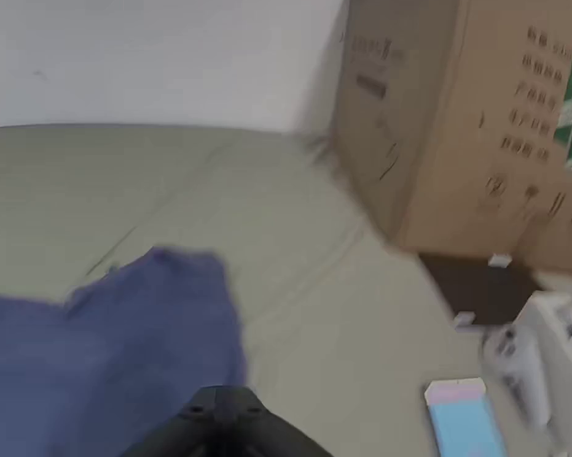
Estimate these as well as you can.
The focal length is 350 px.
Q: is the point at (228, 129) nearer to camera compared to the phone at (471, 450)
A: no
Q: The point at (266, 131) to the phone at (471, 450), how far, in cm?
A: ~96.4 cm
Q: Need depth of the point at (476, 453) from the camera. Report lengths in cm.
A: The point at (476, 453) sits about 25.5 cm away.
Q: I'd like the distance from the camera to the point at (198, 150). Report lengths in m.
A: It's 0.843 m away.
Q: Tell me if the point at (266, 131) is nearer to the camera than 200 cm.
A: yes
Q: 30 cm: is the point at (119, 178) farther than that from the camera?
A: yes
